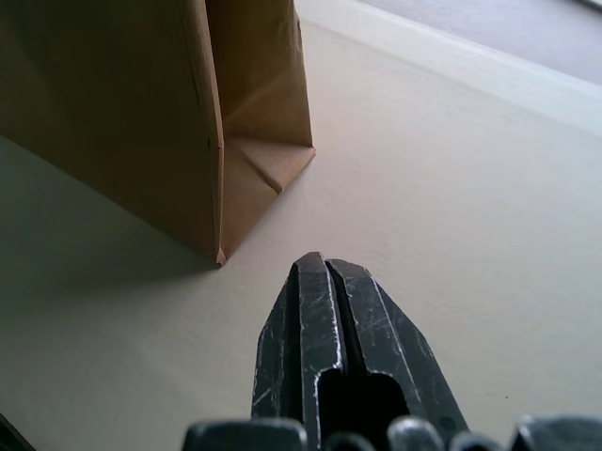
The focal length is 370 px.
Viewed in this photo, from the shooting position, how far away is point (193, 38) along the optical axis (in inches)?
4.02

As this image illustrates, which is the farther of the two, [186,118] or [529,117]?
[529,117]

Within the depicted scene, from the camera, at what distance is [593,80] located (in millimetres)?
262

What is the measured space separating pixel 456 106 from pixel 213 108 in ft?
0.63

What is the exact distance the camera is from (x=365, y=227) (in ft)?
0.64

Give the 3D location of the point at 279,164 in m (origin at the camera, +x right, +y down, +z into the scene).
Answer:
(-0.009, -0.034, 0.209)

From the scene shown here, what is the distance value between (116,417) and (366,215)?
0.480ft

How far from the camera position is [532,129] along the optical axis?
0.773 feet

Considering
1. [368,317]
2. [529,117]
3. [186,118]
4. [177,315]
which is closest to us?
[368,317]

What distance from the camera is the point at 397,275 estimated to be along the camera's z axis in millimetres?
179

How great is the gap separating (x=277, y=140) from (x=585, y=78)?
23.1 cm

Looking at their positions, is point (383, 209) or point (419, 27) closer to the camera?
point (383, 209)

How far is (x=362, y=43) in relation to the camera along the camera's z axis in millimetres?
286

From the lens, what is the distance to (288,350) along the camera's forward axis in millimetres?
62

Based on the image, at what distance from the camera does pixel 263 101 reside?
193 millimetres

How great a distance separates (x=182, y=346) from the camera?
0.16m

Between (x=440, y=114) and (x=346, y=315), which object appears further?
(x=440, y=114)

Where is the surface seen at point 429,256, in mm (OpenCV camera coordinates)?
(67, 15, 185)

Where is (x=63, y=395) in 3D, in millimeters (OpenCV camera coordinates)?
(-95, 69, 150)

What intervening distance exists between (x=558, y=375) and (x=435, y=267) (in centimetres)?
6.5

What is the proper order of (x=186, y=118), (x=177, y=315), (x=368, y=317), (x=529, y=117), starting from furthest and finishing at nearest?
(x=529, y=117), (x=177, y=315), (x=186, y=118), (x=368, y=317)

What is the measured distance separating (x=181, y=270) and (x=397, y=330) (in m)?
0.14

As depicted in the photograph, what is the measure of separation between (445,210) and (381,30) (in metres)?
0.18
